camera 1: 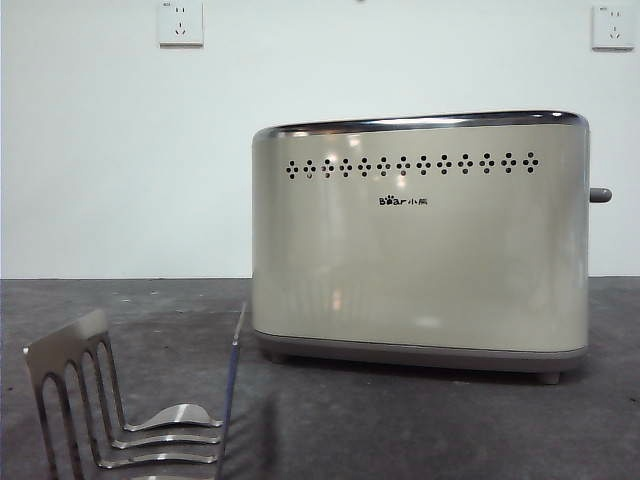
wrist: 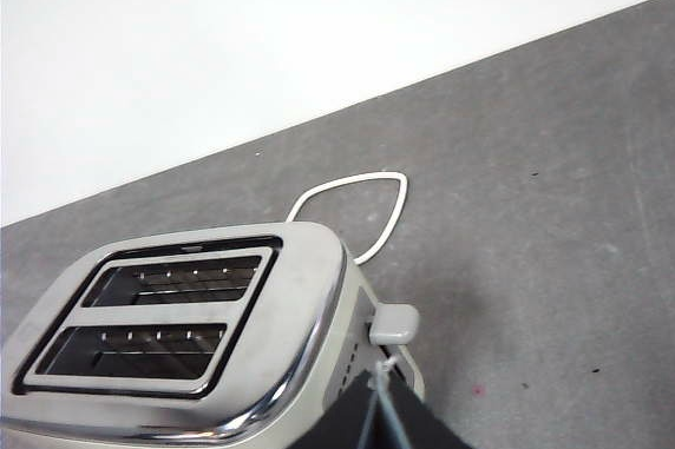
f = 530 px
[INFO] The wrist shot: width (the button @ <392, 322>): 2.9 centimeters
